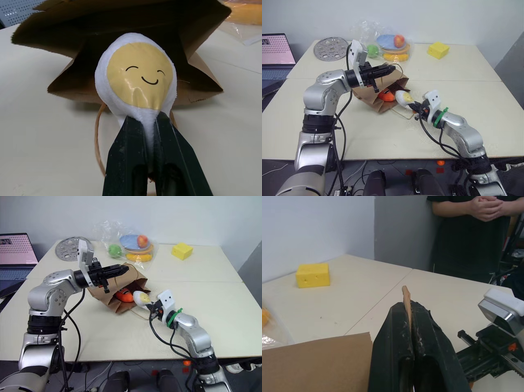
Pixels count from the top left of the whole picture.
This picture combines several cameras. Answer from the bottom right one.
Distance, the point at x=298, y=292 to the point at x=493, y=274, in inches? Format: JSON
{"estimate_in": 38.2}

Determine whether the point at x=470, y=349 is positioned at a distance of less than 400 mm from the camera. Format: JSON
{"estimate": true}

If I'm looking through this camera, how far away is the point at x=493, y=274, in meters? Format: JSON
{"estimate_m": 0.923}

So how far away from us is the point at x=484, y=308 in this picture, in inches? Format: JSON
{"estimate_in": 7.0}

